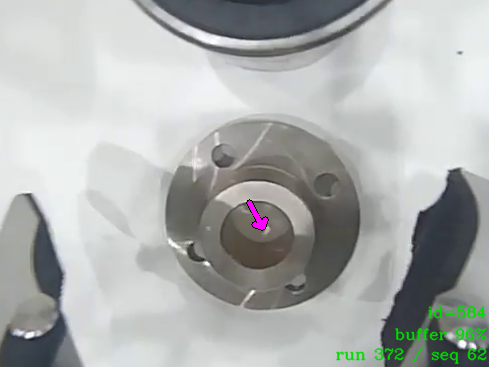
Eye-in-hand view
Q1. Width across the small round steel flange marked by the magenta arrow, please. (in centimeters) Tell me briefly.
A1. Somewhere near 5.5 centimetres.

